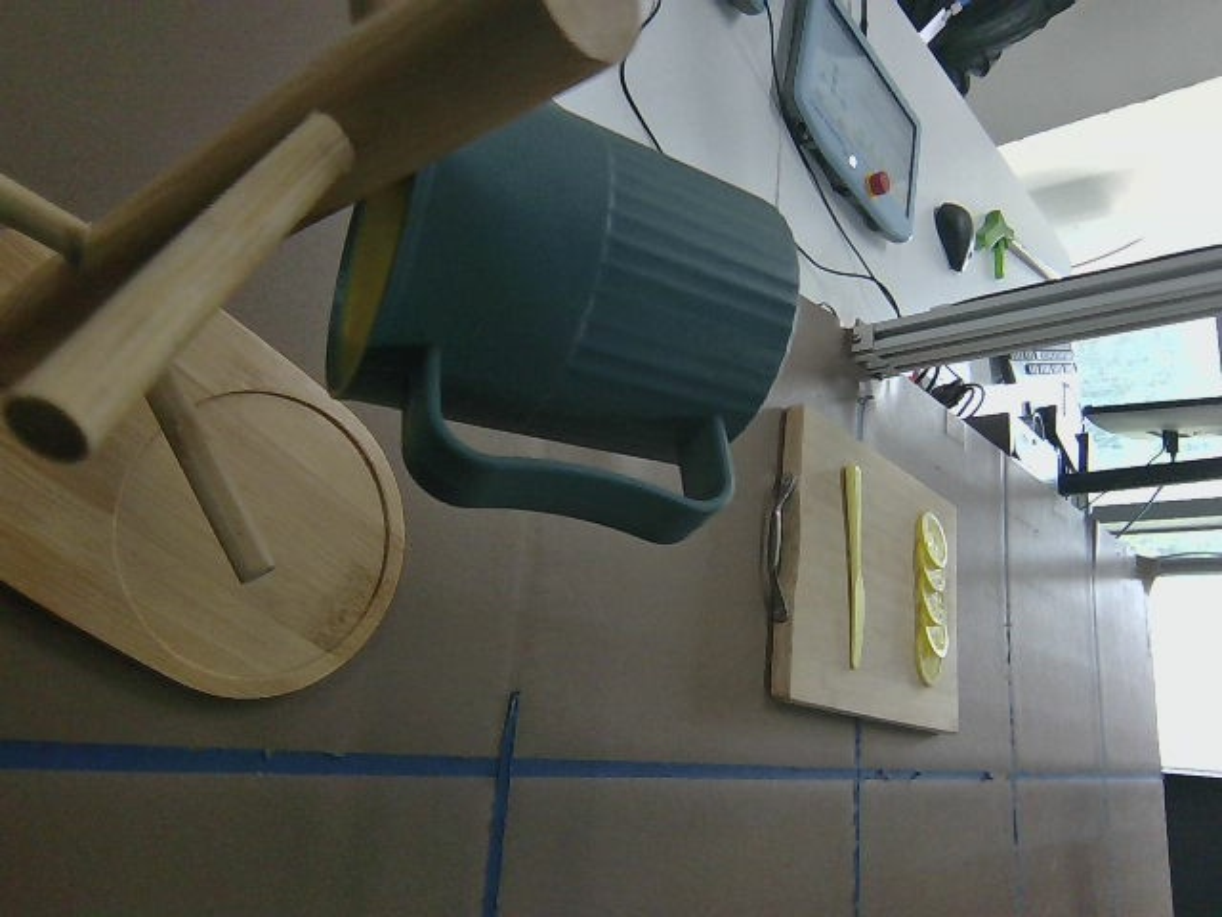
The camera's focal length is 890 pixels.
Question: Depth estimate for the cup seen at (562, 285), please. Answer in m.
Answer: 0.19 meters

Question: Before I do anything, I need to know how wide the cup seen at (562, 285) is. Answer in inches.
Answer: 4 inches

